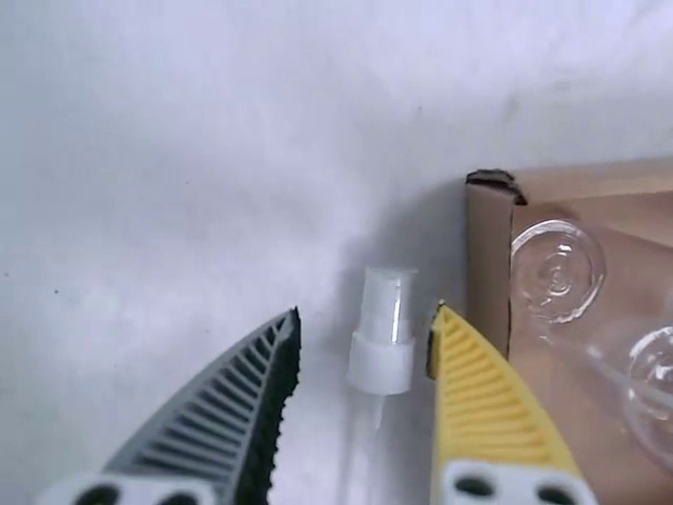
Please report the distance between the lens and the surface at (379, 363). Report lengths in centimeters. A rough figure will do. 16
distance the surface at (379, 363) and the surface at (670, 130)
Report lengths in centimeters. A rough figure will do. 13
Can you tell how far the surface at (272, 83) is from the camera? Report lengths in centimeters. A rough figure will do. 17
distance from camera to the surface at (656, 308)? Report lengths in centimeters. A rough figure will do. 18
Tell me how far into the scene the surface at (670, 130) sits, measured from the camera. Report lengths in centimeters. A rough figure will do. 17
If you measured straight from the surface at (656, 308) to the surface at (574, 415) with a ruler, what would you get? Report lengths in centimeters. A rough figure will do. 5
